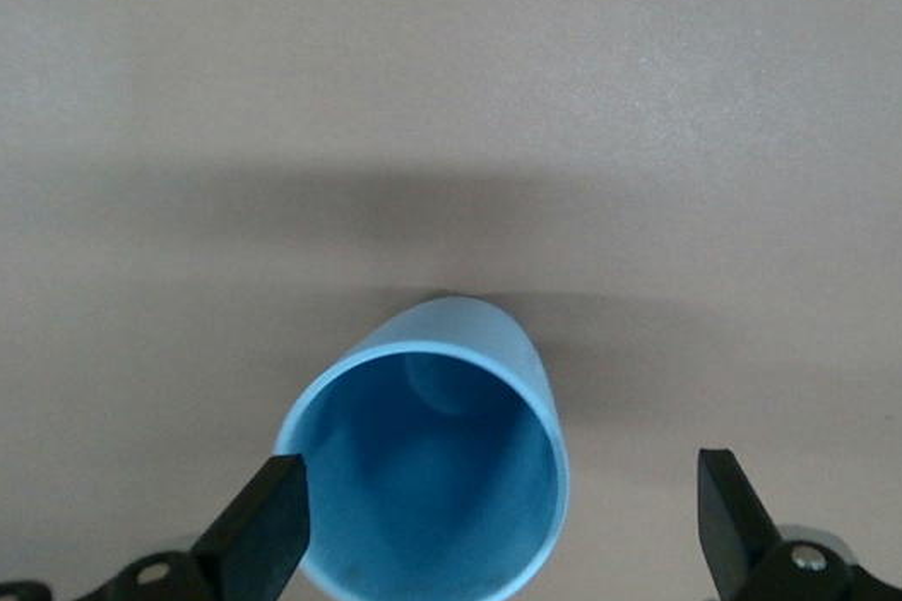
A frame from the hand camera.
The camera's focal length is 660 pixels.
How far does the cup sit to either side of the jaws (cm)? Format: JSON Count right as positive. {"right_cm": -3.4}
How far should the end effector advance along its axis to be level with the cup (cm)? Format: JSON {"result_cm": 8.7}
